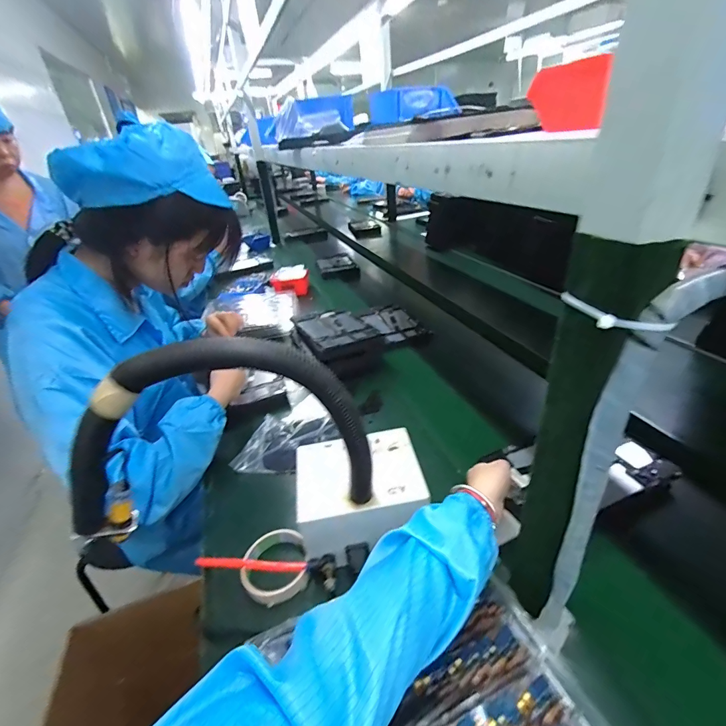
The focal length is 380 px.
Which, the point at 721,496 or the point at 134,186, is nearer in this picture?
the point at 134,186

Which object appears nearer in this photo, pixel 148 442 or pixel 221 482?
pixel 148 442

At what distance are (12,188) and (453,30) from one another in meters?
2.113

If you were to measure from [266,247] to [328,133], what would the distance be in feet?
3.313

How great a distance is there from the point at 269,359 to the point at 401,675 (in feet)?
0.857

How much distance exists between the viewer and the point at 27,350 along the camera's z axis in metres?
0.550

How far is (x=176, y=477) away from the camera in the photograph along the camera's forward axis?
59.3 centimetres

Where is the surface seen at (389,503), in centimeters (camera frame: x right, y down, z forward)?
(3.2, 16.5, 44.3)

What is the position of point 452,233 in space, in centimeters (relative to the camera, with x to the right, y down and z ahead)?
(42.5, -61.4, 179.0)

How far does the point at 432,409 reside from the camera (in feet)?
2.443

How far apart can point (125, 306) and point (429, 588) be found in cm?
65.0

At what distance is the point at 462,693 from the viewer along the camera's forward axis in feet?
1.104

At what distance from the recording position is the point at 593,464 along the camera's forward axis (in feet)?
0.879

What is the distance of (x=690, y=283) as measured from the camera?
208 mm

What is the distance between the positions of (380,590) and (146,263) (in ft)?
2.009

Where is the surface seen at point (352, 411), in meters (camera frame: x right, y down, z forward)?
(-0.021, 0.098, 0.752)

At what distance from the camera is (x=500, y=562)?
459mm

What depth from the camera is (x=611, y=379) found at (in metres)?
0.238

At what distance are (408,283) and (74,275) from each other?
1.229 m

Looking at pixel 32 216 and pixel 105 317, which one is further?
pixel 32 216

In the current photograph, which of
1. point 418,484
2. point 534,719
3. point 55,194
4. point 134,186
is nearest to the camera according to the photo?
point 534,719

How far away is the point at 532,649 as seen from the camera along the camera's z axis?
36.1 cm

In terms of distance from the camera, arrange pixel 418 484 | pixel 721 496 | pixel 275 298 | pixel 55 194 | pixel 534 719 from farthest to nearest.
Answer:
pixel 55 194 → pixel 275 298 → pixel 721 496 → pixel 418 484 → pixel 534 719
